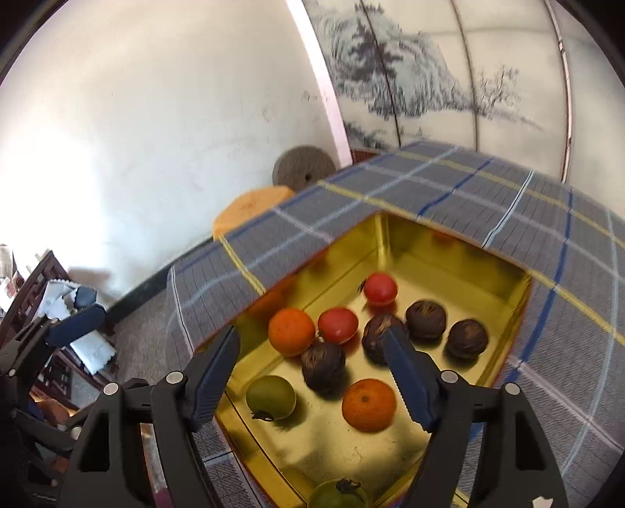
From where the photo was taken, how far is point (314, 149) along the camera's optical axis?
151.3 centimetres

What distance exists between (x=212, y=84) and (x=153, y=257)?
3.922 feet

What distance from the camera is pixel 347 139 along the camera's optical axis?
158.0 cm

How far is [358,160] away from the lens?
1641mm

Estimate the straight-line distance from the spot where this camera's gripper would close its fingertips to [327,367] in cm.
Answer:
4.5

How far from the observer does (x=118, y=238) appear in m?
1.195

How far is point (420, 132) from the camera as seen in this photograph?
1.042 meters

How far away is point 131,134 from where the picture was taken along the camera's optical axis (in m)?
0.951

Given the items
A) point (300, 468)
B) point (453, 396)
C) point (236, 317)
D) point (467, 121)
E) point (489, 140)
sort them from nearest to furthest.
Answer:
point (453, 396) < point (300, 468) < point (236, 317) < point (489, 140) < point (467, 121)

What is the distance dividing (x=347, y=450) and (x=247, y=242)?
0.324 metres

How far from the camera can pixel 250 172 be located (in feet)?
4.847

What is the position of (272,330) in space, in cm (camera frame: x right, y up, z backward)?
(-3.3, -5.4, -19.3)

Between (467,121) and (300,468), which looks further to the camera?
(467,121)

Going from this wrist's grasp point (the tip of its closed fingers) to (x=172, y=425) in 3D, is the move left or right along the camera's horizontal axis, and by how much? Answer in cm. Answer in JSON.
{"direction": "left", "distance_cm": 4.1}

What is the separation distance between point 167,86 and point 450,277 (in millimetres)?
1593

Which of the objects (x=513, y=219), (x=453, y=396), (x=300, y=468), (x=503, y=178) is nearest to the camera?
(x=453, y=396)

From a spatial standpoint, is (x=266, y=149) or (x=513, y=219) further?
(x=266, y=149)

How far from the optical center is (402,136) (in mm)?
1162

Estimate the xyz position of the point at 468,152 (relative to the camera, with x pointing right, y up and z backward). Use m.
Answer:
(0.372, 0.266, -0.436)

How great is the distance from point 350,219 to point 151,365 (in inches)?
52.15

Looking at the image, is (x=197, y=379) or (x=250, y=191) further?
(x=250, y=191)

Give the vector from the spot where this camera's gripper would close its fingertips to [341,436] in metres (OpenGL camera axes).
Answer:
(0.021, -0.088, -0.012)

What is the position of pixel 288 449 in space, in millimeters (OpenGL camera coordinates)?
(-17, -139, -142)

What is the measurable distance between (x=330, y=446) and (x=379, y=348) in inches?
3.31

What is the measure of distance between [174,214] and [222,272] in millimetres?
1320

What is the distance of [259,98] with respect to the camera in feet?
4.085

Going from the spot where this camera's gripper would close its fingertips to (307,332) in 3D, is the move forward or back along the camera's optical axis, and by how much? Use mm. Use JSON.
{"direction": "forward", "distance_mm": 62}
